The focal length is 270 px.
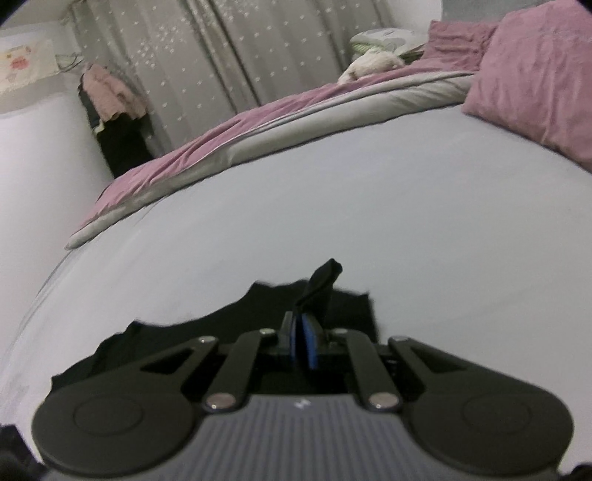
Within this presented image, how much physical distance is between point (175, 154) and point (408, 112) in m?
0.756

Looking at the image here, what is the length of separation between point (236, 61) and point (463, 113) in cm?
181.5

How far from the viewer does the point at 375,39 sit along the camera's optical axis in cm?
123.8

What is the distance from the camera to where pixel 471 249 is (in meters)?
0.238

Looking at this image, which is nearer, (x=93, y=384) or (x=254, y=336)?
(x=93, y=384)

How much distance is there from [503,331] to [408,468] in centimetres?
19.1

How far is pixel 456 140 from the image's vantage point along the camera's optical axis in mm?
425

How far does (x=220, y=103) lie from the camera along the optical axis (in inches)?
73.72

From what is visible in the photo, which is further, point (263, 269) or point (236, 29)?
point (236, 29)

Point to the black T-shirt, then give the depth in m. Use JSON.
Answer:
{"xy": [216, 322], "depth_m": 0.286}

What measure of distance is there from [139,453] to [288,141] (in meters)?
0.747

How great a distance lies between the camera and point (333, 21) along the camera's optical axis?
4.963ft

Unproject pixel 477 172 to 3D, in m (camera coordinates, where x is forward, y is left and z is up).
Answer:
(0.329, -0.257, 0.117)

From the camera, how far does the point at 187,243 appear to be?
0.484 meters

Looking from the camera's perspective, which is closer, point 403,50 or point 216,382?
point 216,382

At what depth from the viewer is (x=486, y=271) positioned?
8.35 inches

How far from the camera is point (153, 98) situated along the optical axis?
1815 millimetres

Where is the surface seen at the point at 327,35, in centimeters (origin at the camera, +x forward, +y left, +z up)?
(155.9, -19.6, 160.8)
